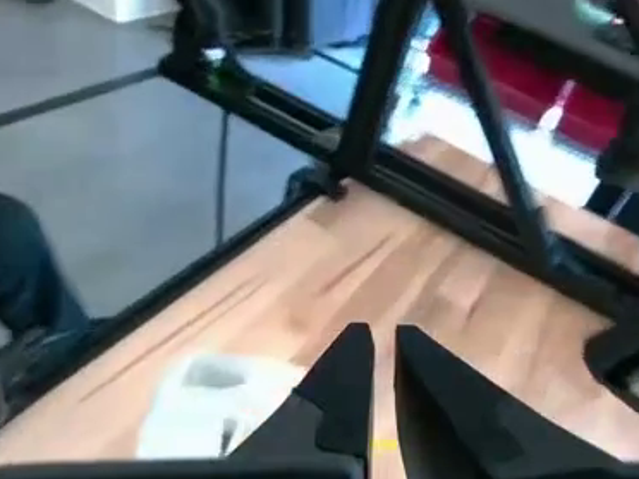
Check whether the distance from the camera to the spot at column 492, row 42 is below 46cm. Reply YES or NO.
NO
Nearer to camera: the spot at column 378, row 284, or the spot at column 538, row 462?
the spot at column 538, row 462
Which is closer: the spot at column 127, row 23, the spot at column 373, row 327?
the spot at column 373, row 327
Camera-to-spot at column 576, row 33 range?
87.4cm
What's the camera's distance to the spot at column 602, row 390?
45.8cm
